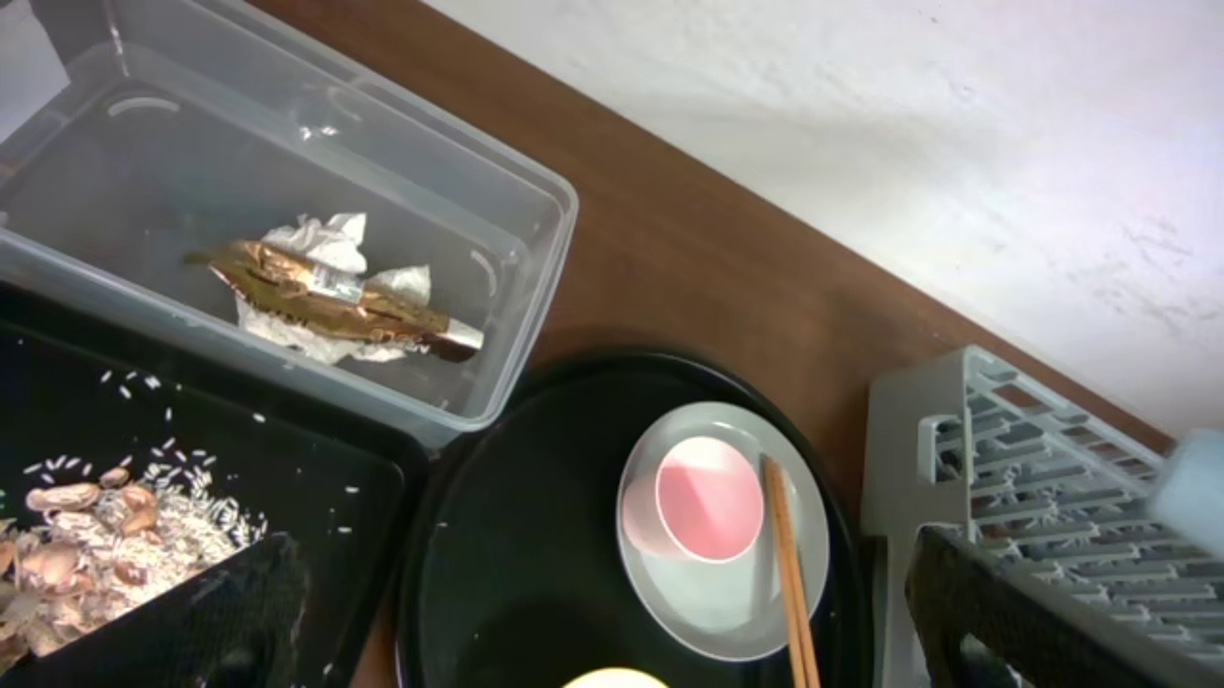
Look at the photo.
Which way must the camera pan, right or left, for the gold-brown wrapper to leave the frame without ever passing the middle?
Right
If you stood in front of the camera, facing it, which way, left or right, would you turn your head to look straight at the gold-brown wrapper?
Right
